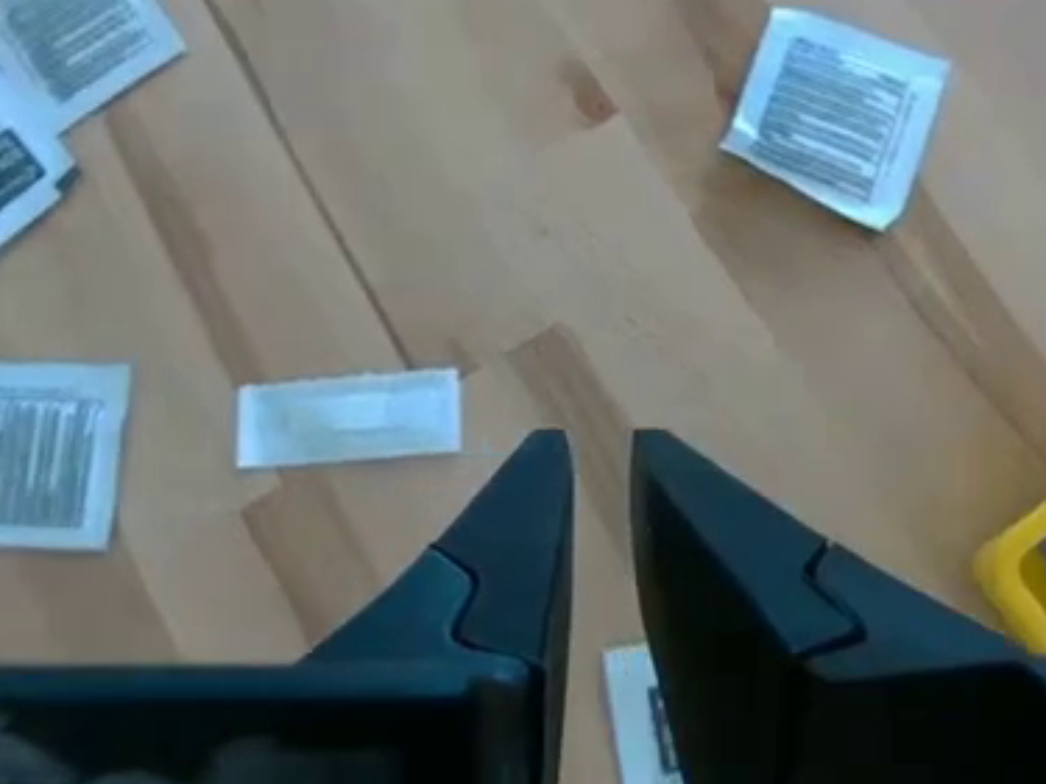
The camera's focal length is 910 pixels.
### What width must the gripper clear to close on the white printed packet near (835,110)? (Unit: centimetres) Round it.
5 centimetres

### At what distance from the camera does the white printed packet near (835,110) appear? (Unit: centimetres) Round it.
25 centimetres

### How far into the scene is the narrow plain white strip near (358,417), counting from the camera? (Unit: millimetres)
243 millimetres

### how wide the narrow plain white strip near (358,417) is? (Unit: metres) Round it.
0.02 metres

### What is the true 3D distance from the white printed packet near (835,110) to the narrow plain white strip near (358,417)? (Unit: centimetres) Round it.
16 centimetres

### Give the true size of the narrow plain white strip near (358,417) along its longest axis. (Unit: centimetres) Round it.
6 centimetres

